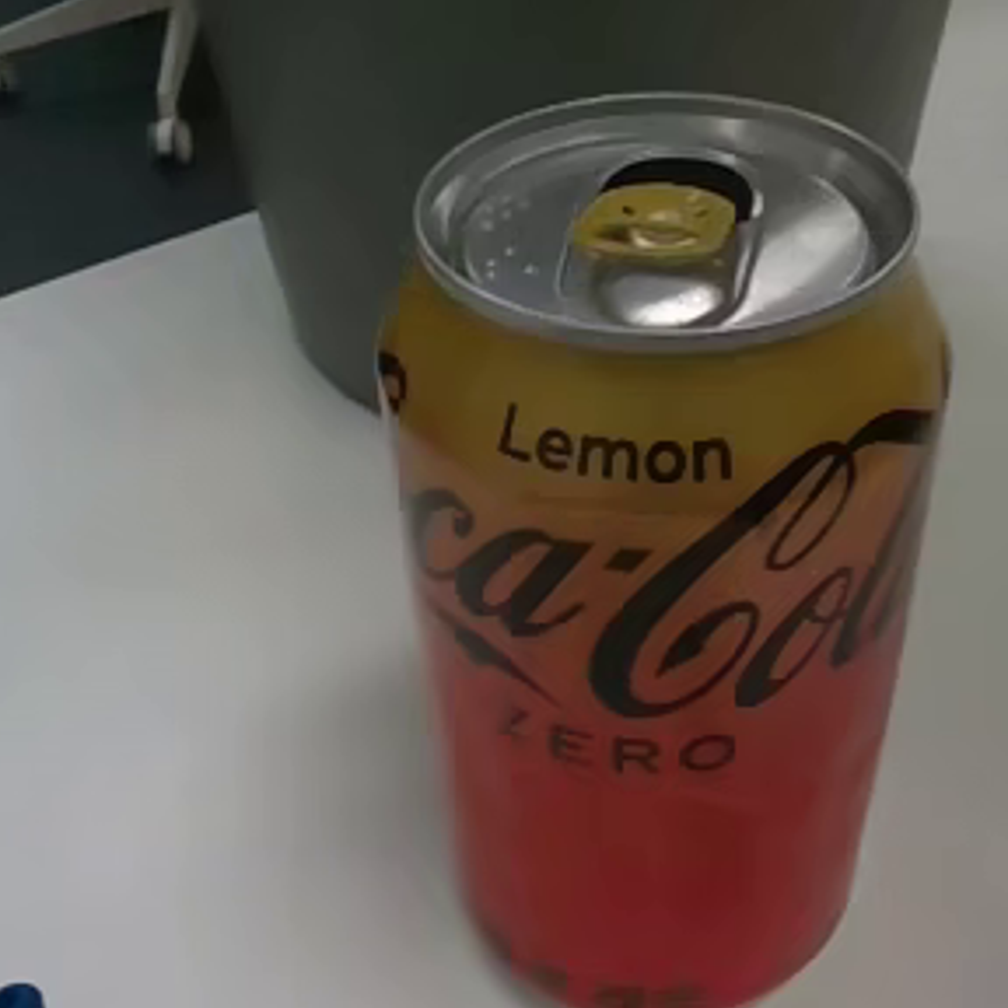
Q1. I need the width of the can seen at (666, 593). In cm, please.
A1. 5.9 cm

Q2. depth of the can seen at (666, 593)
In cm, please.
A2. 14.1 cm

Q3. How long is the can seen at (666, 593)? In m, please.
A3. 0.126 m

